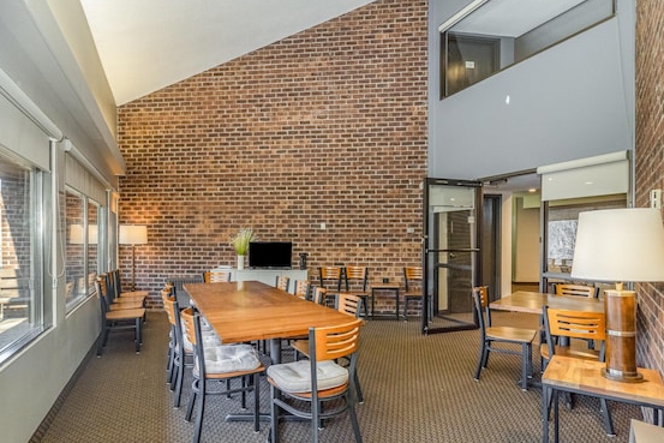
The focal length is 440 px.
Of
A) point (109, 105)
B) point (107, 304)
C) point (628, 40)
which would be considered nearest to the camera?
point (628, 40)

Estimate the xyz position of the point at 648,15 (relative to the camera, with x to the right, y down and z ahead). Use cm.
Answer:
(224, -146, 320)

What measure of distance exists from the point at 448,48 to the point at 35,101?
19.0ft

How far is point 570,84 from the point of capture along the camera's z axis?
485cm

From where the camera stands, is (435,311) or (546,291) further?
(435,311)

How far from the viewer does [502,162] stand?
589 cm

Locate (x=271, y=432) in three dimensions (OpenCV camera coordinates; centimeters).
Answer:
(-38, 134, 272)

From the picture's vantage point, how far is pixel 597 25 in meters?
4.55

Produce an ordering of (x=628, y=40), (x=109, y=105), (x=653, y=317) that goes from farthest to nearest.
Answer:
(x=109, y=105)
(x=628, y=40)
(x=653, y=317)

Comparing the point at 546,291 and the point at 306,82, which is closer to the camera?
the point at 546,291

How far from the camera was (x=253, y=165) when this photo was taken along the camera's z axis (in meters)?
7.42

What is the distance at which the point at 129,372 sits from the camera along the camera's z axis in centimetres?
421

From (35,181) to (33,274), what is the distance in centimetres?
75

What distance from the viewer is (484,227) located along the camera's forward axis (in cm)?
851

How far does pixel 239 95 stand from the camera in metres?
7.43

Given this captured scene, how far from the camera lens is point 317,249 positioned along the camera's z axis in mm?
7362

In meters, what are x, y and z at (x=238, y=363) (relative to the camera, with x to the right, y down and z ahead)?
(-0.65, 0.99, 3.00)

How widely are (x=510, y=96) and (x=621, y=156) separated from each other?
1.78 m

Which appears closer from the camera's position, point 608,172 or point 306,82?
point 608,172

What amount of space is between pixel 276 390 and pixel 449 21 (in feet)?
19.8

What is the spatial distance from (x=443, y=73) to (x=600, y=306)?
446 cm

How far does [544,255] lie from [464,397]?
2599mm

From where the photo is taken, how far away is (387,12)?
7.28m
